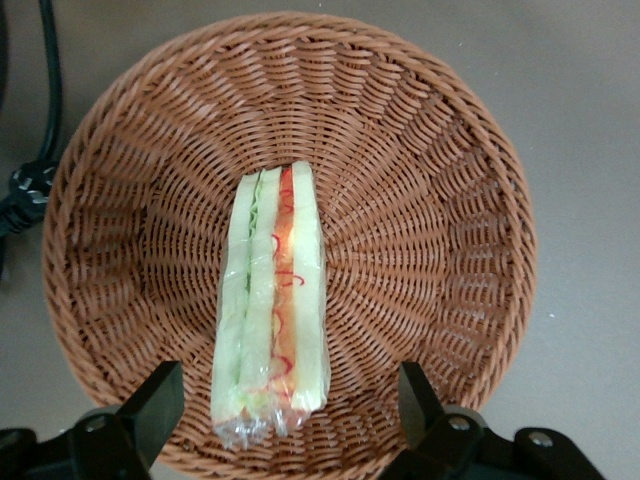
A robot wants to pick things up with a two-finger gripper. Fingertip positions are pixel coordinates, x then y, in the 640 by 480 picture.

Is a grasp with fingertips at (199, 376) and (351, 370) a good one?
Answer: Yes

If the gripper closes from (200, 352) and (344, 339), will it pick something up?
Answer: Yes

